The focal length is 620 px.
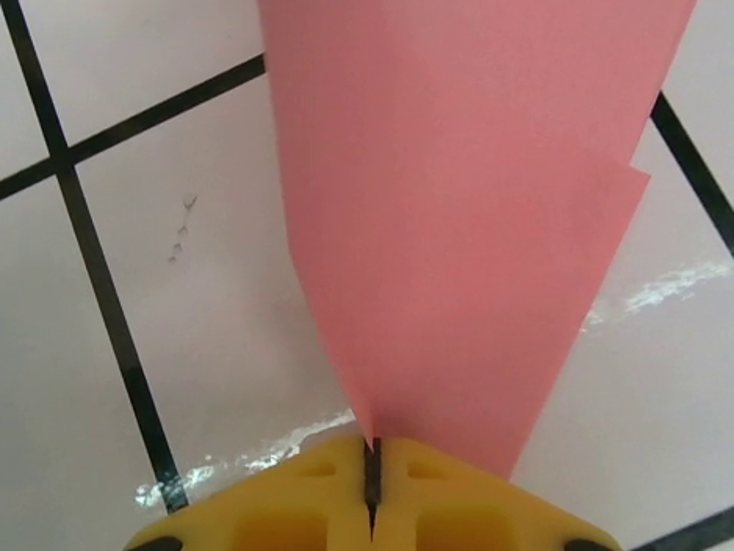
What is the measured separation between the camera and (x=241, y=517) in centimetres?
7.1

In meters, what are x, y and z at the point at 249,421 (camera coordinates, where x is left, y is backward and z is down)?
(0.019, -0.104, 0.024)

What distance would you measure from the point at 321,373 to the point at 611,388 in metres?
0.05

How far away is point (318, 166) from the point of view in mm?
107

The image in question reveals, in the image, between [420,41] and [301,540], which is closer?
[301,540]

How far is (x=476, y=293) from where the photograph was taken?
3.92 inches

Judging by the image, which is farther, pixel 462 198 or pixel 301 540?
pixel 462 198

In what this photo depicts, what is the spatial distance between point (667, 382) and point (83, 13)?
0.12 m

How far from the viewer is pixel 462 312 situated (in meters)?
0.10

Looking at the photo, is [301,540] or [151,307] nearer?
[301,540]

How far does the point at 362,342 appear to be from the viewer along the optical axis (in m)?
0.10

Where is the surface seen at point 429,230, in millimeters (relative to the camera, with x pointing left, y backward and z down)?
(-10, -102, -7)

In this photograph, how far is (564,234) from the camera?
3.90 inches

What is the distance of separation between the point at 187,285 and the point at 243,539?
0.05 meters

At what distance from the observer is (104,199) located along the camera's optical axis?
0.11 meters

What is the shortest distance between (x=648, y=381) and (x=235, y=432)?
6.7 cm

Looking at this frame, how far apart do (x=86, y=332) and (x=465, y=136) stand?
7.4cm

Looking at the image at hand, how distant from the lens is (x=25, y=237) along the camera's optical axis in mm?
114

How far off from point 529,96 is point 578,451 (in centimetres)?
5.7

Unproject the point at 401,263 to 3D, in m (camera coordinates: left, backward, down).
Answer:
(-0.006, -0.102, -0.002)

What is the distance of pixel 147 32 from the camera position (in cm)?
11.7
